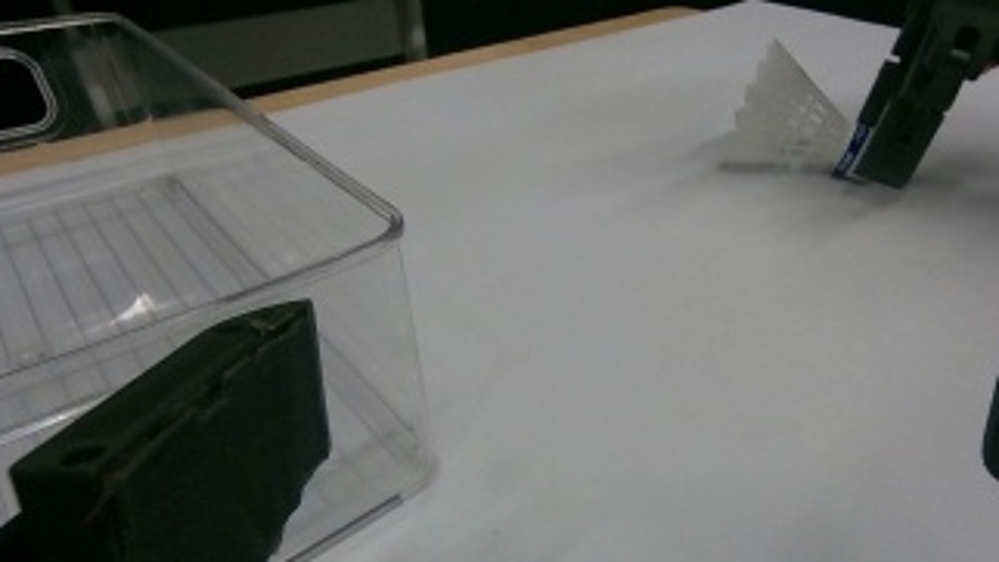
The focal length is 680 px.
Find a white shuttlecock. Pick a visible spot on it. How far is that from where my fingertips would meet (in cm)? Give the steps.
Where the fingertips would meet: pixel (650, 349), depth ~ 11.4 cm
White shuttlecock: pixel (792, 125), depth ~ 34.2 cm
Forward = object depth - fingertip depth = 34.2 - 11.4 = 22.8 cm
Right of the fingertips ~ 9.2 cm
Down from the fingertips ~ -9.8 cm
Total distance = sqrt(forward**2 + right**2 + down**2) = sqrt(22.8**2 + 9.2**2 + (-9.8)**2) = 26.5 cm
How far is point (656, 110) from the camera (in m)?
0.420
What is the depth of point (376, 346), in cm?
14.7
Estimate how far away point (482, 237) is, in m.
0.292
